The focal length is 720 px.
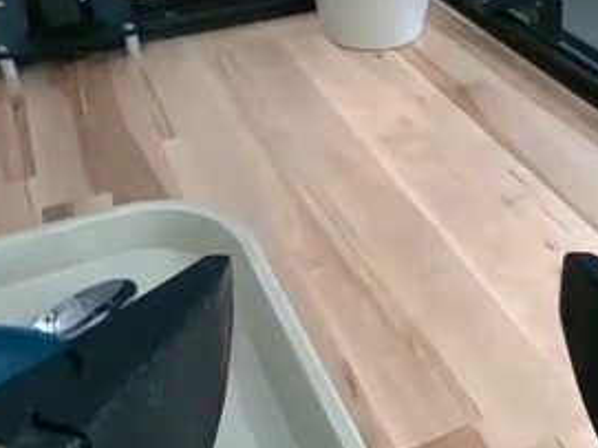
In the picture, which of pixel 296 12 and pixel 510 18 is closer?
pixel 510 18

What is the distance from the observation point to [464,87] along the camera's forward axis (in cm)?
56.8

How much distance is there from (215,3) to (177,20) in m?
0.047

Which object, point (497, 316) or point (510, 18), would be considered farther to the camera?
point (510, 18)

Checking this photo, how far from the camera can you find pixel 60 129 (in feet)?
1.786

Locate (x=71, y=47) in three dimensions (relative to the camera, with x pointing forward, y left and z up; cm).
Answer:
(62.0, 19.5, 15.3)

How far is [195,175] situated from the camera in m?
0.489

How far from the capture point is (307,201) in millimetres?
462

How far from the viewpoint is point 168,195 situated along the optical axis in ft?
1.558

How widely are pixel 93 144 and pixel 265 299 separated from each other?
0.229 meters

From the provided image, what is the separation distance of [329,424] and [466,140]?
0.883 feet

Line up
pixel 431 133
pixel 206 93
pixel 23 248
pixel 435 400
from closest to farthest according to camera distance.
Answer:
pixel 435 400
pixel 23 248
pixel 431 133
pixel 206 93

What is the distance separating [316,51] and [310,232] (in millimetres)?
247

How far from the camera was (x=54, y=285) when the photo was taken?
16.09 inches

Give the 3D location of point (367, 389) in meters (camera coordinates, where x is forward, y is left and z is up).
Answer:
(0.349, -0.033, -0.078)

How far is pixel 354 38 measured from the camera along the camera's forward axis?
62.2 centimetres

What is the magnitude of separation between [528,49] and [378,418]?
38.9 cm

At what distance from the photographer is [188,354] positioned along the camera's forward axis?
84 mm

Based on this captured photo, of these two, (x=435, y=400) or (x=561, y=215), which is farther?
(x=561, y=215)

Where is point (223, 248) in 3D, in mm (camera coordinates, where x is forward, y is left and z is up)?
(407, 41, -13)

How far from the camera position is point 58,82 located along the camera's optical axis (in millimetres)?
601

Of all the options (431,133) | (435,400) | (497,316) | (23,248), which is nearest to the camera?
(435,400)

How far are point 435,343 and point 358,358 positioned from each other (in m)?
0.040
